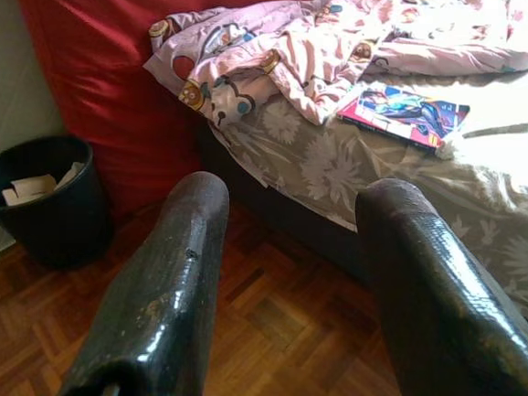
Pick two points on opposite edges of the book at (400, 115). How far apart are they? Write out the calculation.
Physical size ≈ 20.7 cm
Edges: (350, 103), (455, 129)
Apparent size = √((455 − 350)² + (129 − 103)²) = 108 px
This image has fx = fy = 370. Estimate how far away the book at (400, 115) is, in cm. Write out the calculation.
Distance = focal length × physical size / apparent size = 370 × 20.7 / 108 = 70.9 cm
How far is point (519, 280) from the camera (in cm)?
60.2
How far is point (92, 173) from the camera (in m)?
0.95
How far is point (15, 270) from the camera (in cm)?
104.1
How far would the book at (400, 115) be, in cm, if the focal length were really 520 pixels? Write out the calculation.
Distance = focal length × physical size / apparent size = 520 × 20.7 / 108 = 99.7 cm
